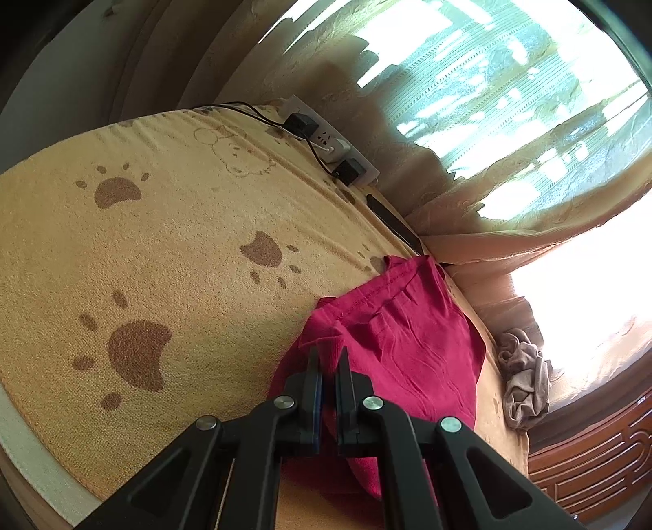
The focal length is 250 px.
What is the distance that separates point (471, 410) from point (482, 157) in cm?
48.4

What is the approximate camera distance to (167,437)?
0.311 ft

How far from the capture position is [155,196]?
0.160 m

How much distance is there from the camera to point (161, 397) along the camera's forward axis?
10.6cm

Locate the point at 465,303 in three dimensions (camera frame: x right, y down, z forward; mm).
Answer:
(355, 42, 588)

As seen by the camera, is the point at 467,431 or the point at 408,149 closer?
the point at 467,431

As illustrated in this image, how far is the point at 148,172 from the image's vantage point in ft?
0.534

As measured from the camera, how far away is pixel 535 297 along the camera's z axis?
1.782 ft

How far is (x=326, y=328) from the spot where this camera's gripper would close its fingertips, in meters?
0.014

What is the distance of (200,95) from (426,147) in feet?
1.815

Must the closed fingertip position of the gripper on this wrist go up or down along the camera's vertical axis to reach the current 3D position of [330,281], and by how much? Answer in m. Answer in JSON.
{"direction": "up", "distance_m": 0.041}

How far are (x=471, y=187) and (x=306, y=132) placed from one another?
347 mm

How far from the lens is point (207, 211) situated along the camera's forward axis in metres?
0.192

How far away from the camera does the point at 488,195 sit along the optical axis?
0.442 m

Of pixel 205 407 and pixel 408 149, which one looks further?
pixel 408 149

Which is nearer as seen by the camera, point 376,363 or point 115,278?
point 115,278

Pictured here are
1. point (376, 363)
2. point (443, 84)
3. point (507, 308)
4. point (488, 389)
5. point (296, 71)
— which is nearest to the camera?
point (376, 363)

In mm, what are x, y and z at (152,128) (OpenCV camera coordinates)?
(-193, -174, 183)

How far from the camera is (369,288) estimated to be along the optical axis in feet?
0.949

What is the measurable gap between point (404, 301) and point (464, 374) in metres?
0.151

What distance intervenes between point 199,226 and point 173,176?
63mm

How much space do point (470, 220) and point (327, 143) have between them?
0.364 metres

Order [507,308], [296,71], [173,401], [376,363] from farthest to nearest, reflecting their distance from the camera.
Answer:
[507,308] > [296,71] > [376,363] > [173,401]

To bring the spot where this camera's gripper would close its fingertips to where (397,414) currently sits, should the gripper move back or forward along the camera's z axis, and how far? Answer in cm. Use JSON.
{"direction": "back", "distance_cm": 5.8}

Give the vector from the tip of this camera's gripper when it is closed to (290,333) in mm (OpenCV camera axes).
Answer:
(-29, 1, 60)

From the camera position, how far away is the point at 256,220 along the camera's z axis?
228 millimetres

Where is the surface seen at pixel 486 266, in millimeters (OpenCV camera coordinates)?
(393, -53, 539)
